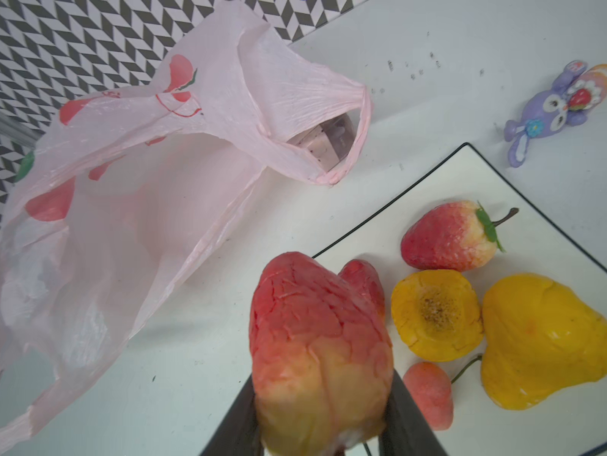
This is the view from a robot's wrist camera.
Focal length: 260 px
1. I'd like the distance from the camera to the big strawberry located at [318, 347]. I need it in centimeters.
~7.2 centimeters.
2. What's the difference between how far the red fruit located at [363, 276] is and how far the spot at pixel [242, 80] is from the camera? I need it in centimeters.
~3.5 centimeters.
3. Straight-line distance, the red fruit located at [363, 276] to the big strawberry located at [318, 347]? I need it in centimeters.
~16.3 centimeters.
